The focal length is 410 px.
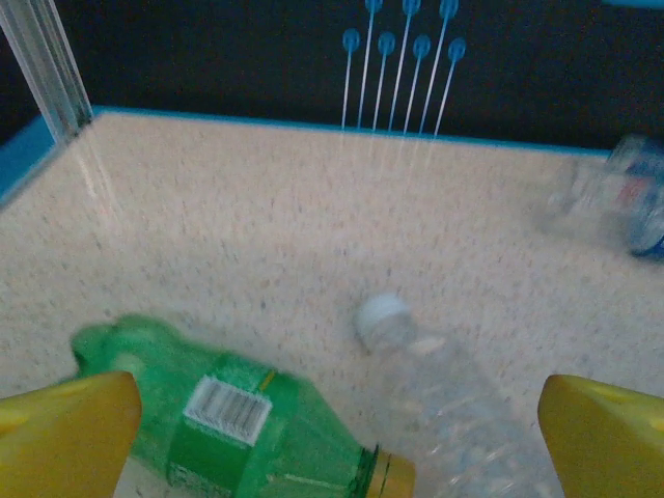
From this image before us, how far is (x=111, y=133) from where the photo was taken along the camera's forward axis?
0.414m

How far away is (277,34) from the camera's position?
414 mm

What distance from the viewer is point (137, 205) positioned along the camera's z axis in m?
0.334

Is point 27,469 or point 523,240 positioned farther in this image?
point 523,240

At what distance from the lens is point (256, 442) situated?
0.502 feet

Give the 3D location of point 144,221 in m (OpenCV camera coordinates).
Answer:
(-0.150, -0.021, 0.321)

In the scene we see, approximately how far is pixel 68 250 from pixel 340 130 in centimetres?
29.4

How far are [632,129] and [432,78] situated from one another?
249mm

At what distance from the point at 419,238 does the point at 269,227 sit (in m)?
0.122

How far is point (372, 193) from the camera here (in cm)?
36.9

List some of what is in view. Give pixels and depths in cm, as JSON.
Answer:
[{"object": "green bottle", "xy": [301, 441], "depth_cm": 16.1}]

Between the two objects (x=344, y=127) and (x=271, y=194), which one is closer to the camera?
(x=271, y=194)

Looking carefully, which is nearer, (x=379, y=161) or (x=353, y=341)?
(x=353, y=341)

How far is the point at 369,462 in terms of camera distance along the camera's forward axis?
16.5 centimetres

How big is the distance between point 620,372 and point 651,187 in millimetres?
145

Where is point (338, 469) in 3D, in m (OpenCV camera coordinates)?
(0.003, 0.090, 0.163)

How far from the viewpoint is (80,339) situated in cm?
18.1

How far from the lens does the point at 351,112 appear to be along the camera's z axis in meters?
0.468
